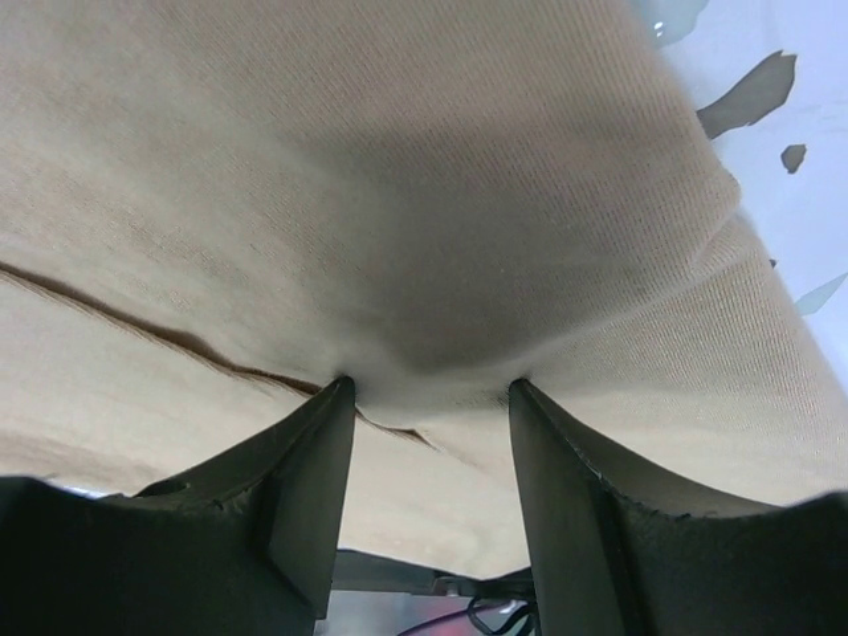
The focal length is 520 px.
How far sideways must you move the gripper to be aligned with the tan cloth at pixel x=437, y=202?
right 0.2 cm
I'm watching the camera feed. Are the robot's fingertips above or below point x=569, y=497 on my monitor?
above
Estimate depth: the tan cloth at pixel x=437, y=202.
9.0 cm
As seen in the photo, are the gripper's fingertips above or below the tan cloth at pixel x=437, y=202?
below
